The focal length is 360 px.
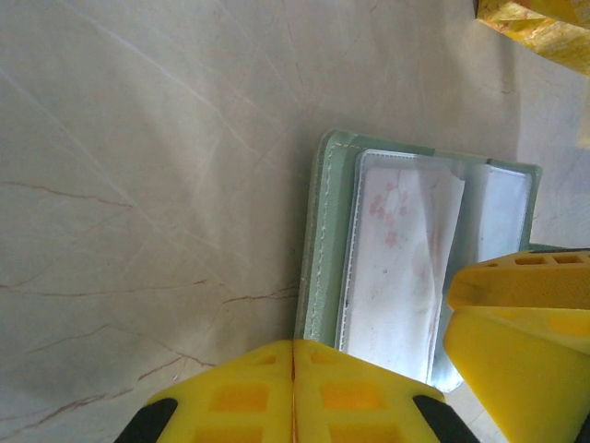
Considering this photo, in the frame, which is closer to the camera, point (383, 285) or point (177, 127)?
point (177, 127)

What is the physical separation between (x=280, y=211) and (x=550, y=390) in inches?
2.91

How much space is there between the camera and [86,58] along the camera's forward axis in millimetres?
61

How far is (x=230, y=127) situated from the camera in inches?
3.14

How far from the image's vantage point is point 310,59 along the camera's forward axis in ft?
0.297

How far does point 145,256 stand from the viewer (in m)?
0.073

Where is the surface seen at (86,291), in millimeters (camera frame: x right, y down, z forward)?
(-38, 13, 67)

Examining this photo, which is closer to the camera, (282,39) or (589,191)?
(282,39)

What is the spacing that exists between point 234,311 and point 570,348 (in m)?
0.075

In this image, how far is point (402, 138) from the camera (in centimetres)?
12.0

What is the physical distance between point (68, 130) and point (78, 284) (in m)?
0.027

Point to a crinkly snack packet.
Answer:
[539, 23]

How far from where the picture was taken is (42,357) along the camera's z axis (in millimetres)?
64

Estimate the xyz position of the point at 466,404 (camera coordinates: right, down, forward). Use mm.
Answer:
(96, 99, 195)

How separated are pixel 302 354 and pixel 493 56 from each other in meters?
0.148

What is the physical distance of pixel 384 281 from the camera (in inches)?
4.47

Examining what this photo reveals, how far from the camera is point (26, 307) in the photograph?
0.201 feet

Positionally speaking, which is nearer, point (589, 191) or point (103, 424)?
point (103, 424)
